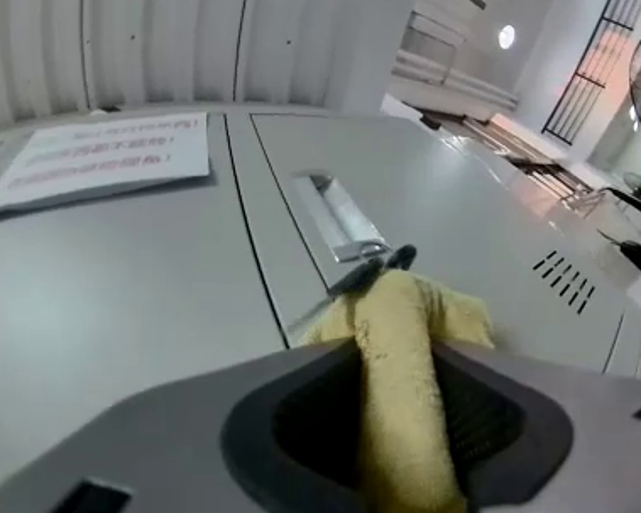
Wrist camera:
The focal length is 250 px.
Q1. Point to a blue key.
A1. This image doesn't seem to have a blue key in it.

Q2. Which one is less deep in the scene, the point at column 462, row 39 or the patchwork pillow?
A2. The camera can't see the patchwork pillow from here.

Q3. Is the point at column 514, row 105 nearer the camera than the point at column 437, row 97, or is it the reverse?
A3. Closer: the point at column 437, row 97

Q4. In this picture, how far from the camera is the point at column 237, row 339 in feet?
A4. The depth is 0.4 feet.

